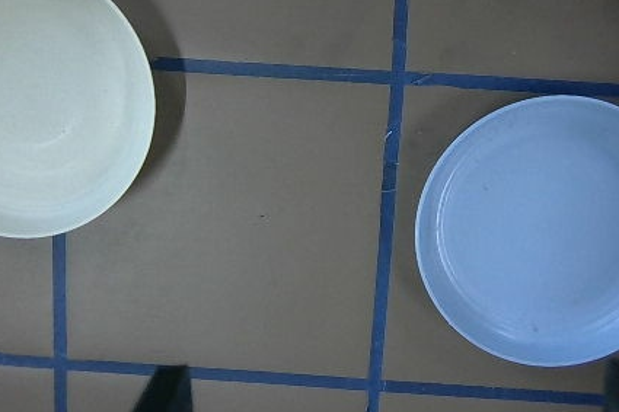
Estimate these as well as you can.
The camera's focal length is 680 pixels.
Wrist camera up/down from the gripper axis toward the cream-white plate located at (16, 95) = Up.
the blue plate located at (558, 229) depth estimate = 20 inches.
end effector advance needed to reach the cream-white plate located at (16, 95) = 13 inches.
